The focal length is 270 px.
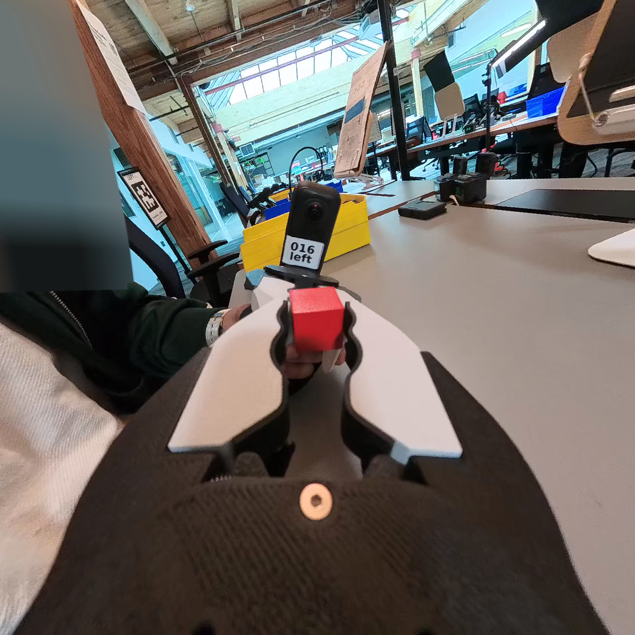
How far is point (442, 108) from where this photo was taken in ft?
7.71

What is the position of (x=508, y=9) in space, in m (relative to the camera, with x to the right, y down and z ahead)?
(3.456, -5.580, 4.821)

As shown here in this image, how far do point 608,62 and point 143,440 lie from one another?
1.459ft

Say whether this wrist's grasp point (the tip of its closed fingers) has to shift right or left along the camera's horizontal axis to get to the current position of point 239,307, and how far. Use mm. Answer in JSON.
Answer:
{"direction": "left", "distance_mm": 86}

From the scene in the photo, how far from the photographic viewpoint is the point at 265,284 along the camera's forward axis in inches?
7.40

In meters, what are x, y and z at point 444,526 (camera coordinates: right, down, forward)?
(0.023, 0.037, 0.048)

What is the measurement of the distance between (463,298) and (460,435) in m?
0.29

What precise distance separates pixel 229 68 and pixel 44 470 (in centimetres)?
660.7

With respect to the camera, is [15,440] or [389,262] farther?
[389,262]

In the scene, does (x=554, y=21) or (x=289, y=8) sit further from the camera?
(x=289, y=8)

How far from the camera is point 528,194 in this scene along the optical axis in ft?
1.81

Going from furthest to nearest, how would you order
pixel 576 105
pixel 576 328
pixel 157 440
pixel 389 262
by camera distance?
pixel 389 262
pixel 576 105
pixel 576 328
pixel 157 440

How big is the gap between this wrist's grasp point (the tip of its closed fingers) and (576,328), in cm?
24.5

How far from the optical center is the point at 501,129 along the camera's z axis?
1761 mm

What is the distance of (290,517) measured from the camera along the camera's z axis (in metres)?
0.05

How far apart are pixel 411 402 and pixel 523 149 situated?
2360 mm

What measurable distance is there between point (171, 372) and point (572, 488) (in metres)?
0.37

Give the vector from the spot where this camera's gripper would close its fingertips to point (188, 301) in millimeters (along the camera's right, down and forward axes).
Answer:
(-175, -15, 217)

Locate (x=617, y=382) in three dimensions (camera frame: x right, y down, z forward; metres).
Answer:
(0.208, 0.045, 0.185)

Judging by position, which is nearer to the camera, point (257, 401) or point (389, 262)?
point (257, 401)

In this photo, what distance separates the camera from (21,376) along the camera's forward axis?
0.707ft

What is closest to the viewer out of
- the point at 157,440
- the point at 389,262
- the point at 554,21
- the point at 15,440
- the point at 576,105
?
the point at 157,440

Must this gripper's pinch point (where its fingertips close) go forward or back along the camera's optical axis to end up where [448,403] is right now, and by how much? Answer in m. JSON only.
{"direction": "back", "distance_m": 0.070}

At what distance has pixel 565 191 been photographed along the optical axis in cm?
50.0

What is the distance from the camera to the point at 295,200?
245 mm

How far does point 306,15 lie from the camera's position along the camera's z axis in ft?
14.93

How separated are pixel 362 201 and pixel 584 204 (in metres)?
0.36
